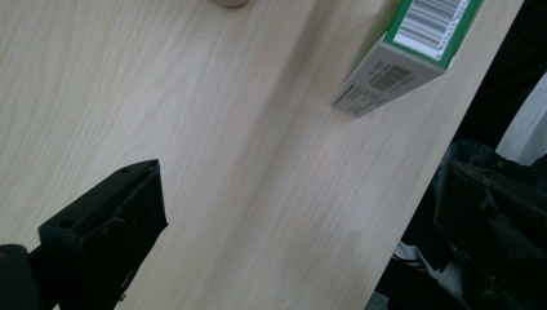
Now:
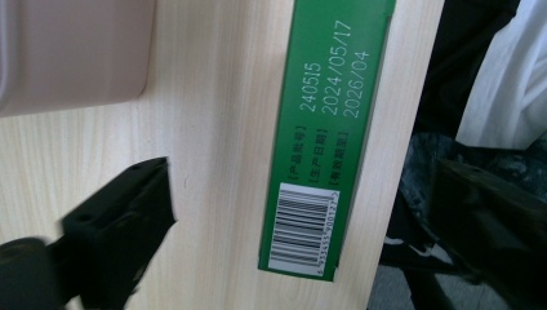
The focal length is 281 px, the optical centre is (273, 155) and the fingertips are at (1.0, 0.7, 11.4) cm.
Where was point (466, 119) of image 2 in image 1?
[507, 138]
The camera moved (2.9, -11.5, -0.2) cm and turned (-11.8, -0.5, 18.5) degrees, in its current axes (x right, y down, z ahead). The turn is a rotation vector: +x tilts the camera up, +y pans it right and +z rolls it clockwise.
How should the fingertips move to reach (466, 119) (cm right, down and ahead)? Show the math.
In image 1: (507, 138)
Lens distortion: small
With the camera's turn undone = (507, 138) rotated by (11.8, 0.5, -18.5) degrees = (498, -2)
Parallax in y = -2 − 119 = -121 px
Pixels from centre = -2 − 155 = -157 px
Depth = (focal length × move down − pixels from centre × move ahead) / parallax = (281 × (-11.5) − (-157) × (-0.2)) / (-121) = (-3231.5 − 31.4) / (-121) = -3262.9 / (-121) = 27.0 cm
Right of the camera ≈ 18.8 cm
Down from the camera ≈ -3.5 cm
Offset = (right, down, depth) − fingertips = (18.8, -3.5, 27.0) − (1.0, 0.7, 11.4) = (17.8, -4.2, 15.6) cm
Between the fingers? no
